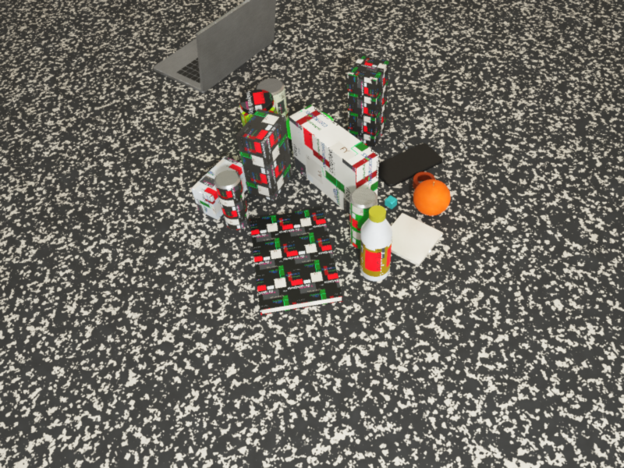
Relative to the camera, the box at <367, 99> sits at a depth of 1.22 m.
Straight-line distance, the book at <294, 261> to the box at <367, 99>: 0.41 m.
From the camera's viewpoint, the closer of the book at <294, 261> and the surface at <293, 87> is the book at <294, 261>.
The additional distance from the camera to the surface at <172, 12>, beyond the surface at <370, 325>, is 0.78 m.
